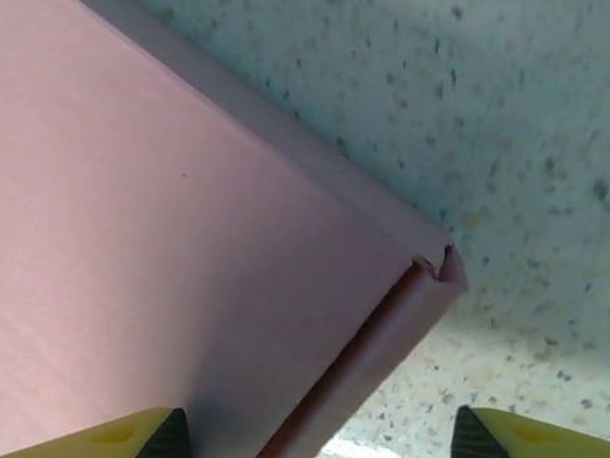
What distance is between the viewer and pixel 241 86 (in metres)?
0.118

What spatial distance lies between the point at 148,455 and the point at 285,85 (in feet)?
0.284

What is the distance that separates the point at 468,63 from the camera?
116 mm

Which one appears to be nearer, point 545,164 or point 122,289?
point 122,289

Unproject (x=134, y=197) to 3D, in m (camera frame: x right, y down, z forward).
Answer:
(-0.027, -0.005, 0.086)

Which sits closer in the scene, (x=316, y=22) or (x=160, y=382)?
(x=160, y=382)

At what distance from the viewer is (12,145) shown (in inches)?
3.62

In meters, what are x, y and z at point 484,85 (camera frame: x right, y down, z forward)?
(0.039, -0.031, 0.115)

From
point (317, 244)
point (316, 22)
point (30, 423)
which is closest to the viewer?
point (317, 244)

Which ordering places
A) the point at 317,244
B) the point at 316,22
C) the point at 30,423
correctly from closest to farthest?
the point at 317,244 → the point at 30,423 → the point at 316,22

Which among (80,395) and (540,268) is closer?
(80,395)

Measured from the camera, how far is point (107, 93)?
0.085 meters

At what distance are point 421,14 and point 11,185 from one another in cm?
8.9

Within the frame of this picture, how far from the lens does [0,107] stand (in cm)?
9.2

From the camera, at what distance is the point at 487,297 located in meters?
0.120

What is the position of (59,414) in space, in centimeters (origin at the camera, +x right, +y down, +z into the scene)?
(-4.5, 3.4, 9.9)

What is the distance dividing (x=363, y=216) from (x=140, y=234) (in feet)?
0.119

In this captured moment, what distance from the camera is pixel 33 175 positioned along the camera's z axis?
91 millimetres

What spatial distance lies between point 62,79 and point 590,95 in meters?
0.101

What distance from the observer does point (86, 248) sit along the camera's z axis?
90 mm

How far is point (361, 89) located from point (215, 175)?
5.4 cm

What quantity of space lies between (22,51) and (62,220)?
1.14 inches

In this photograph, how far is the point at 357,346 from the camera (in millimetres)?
82
